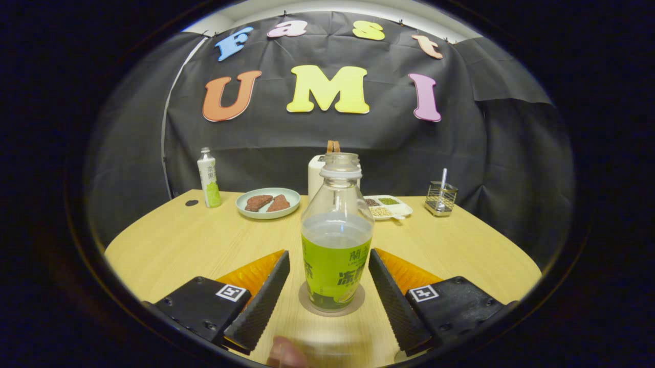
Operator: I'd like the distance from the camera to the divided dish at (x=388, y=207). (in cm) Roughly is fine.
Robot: Estimated at 47 cm.
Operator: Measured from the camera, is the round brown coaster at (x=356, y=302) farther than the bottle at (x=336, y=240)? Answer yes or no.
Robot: yes
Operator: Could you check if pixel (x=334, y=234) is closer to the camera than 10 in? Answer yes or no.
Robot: yes
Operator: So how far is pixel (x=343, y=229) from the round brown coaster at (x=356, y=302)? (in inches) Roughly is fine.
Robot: About 6 in.
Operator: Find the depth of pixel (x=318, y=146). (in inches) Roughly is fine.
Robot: 24 in, roughly.
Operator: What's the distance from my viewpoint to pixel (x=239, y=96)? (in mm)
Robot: It's about 514 mm away.
